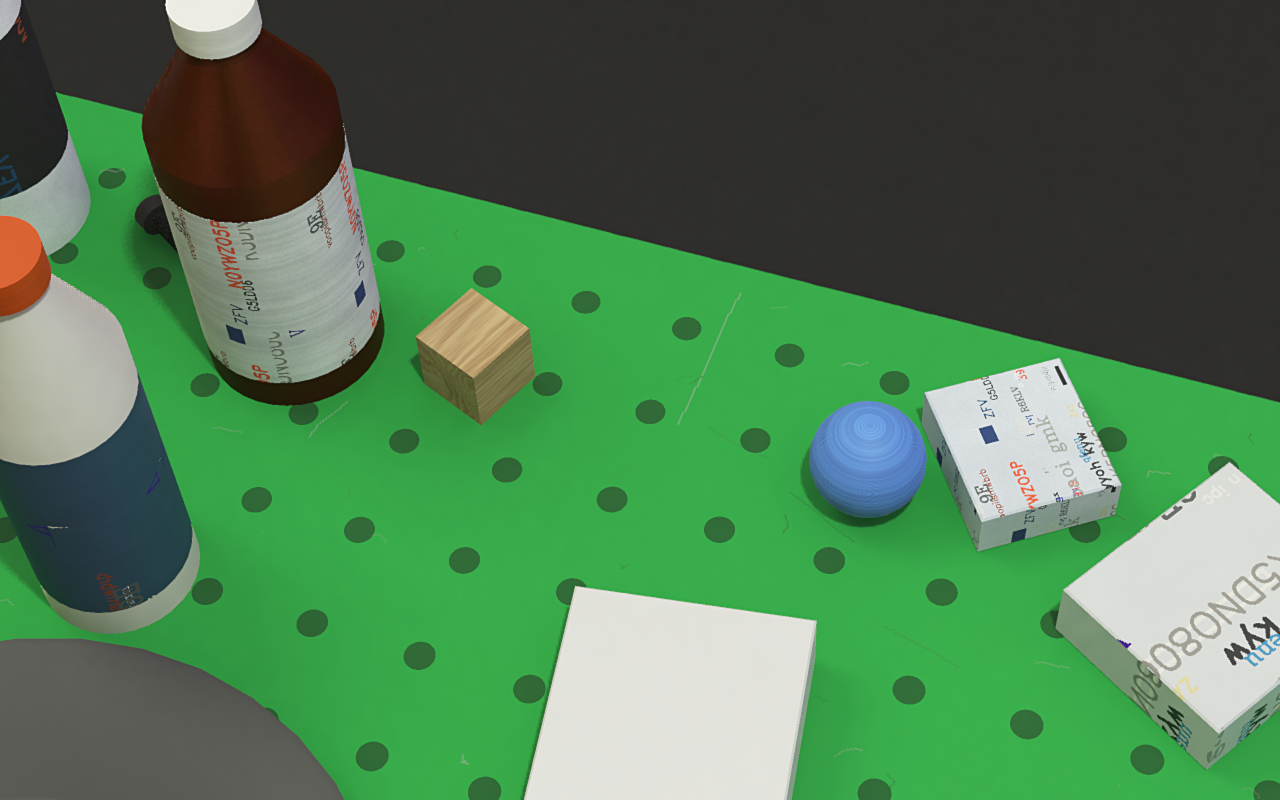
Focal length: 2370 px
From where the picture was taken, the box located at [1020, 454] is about 866 millimetres away.
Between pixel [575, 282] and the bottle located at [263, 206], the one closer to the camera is the bottle located at [263, 206].
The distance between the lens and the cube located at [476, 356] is 891 millimetres.
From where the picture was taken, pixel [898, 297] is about 1736 millimetres away.
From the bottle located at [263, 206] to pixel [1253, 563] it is 368 millimetres.
